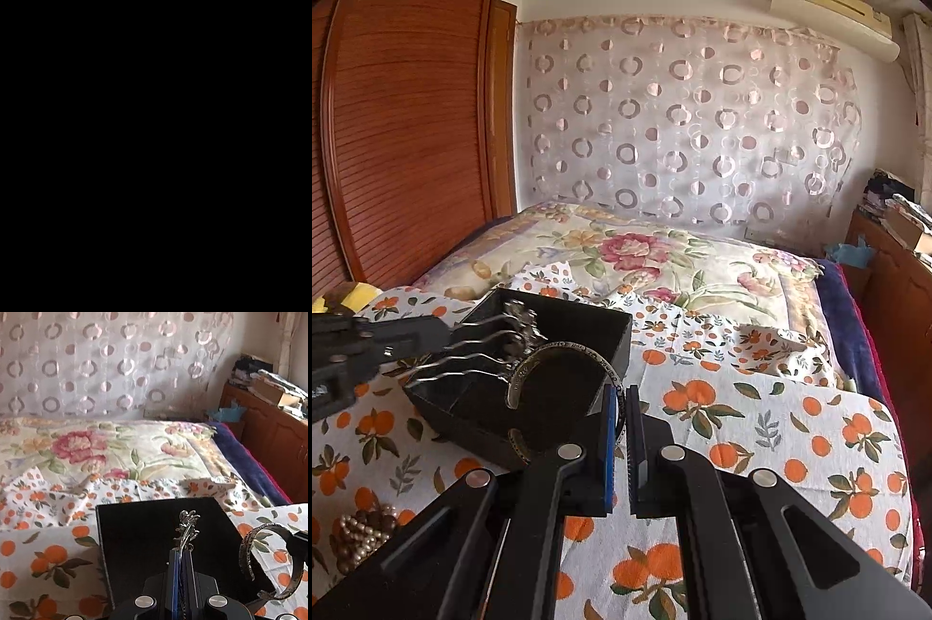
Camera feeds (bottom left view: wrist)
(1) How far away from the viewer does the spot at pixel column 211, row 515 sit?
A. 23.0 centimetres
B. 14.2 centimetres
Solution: A
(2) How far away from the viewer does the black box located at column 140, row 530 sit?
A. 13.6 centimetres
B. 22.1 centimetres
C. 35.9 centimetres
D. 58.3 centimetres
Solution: B
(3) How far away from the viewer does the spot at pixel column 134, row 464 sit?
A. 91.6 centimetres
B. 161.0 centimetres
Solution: A
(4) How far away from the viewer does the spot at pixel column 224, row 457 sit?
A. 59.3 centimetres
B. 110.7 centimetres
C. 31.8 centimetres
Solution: B
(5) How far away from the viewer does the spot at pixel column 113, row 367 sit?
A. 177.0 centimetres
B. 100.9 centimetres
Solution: A
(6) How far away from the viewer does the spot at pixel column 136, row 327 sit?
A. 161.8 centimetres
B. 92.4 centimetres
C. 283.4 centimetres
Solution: A
